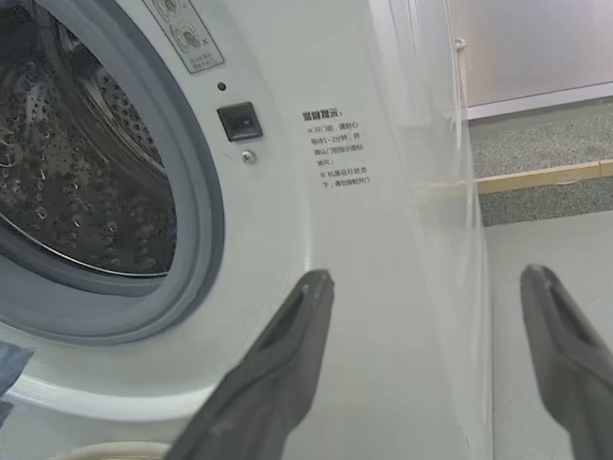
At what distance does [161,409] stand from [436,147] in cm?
34.3

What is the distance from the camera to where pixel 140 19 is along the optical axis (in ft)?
0.95

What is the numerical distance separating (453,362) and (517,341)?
1.350 feet

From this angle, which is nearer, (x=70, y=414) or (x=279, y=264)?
(x=279, y=264)

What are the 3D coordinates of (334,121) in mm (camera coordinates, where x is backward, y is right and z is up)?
(-264, 15, 59)

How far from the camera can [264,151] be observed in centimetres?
30.9

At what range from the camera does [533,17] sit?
3.010ft

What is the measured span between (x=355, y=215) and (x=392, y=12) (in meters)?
0.12

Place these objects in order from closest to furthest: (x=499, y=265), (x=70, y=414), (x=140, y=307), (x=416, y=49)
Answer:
1. (x=416, y=49)
2. (x=140, y=307)
3. (x=70, y=414)
4. (x=499, y=265)

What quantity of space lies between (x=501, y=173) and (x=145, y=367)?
0.72 meters

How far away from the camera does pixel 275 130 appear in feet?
0.98

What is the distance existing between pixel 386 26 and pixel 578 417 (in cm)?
22.7

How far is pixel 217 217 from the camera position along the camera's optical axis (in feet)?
1.15

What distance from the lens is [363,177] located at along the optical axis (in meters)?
0.28

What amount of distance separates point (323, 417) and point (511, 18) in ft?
2.95

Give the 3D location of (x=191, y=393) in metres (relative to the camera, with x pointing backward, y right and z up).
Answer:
(-0.469, -0.099, -0.146)

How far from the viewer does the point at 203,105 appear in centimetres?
30.6

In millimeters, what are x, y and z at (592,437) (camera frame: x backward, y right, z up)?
(-63, 41, -31)

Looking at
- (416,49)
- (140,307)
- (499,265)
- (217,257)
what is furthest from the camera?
(499,265)

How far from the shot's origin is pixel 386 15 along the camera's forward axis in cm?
25.0

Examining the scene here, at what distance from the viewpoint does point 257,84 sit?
0.28 metres

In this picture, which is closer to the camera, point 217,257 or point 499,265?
point 217,257

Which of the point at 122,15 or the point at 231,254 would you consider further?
the point at 231,254
